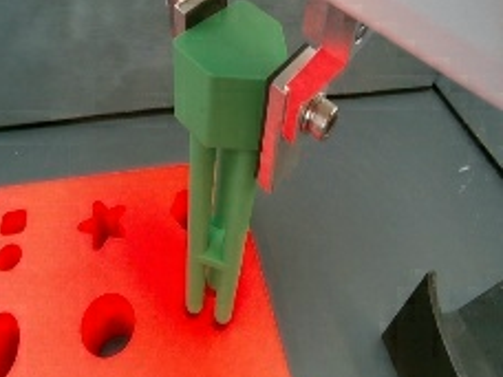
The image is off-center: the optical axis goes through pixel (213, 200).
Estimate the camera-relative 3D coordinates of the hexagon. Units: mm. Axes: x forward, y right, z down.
[116, 3, -34]

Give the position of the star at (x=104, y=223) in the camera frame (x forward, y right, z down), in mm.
[290, -92, 14]

